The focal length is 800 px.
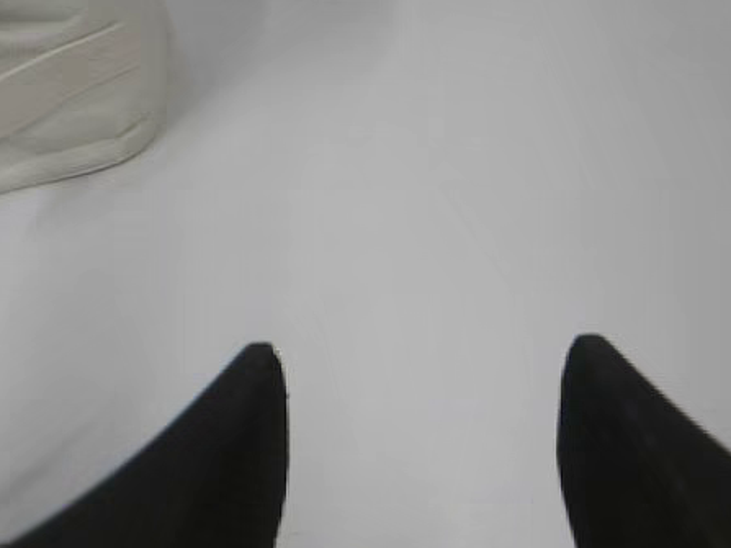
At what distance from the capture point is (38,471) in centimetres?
39.2

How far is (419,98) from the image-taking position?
0.462 m

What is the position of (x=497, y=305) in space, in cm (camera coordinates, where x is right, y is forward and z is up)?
(6.5, 38.8, -1.5)

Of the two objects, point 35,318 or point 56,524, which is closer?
point 56,524

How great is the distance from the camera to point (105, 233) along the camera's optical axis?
17.65 inches

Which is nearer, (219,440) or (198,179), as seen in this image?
(219,440)

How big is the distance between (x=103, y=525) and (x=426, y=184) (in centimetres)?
36.5

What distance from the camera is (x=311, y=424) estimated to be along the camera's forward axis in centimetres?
37.6

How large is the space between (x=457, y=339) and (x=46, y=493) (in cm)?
20.0

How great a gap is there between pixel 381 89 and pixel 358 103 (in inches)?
0.66

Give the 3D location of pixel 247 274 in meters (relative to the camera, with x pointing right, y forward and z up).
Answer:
(-0.060, 0.420, 0.000)

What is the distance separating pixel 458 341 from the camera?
382 mm

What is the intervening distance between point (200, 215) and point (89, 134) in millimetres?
72

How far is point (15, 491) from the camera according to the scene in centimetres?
38.9

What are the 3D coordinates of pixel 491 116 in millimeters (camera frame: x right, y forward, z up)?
(71, 447, 89)

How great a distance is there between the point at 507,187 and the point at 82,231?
0.759ft

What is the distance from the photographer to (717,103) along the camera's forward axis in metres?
0.427

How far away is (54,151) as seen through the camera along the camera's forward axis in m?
0.450

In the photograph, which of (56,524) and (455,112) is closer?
(56,524)

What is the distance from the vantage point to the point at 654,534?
0.079 m

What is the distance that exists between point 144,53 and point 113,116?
39 millimetres
